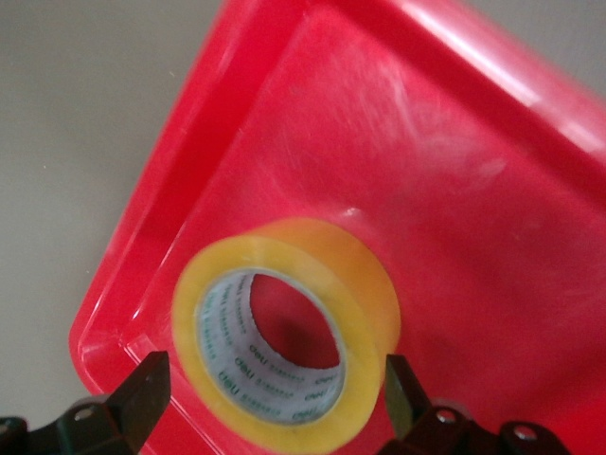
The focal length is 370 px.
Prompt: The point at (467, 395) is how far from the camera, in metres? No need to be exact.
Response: The depth is 0.19 metres.

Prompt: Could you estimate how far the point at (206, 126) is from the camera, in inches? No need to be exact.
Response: 8 inches or so.

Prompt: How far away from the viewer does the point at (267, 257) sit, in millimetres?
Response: The depth is 158 millimetres.

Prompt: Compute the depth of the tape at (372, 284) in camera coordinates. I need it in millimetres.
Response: 170 millimetres.

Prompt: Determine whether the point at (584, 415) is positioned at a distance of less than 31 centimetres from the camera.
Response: Yes

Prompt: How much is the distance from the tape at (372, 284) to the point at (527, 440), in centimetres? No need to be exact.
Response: The distance is about 9 centimetres.

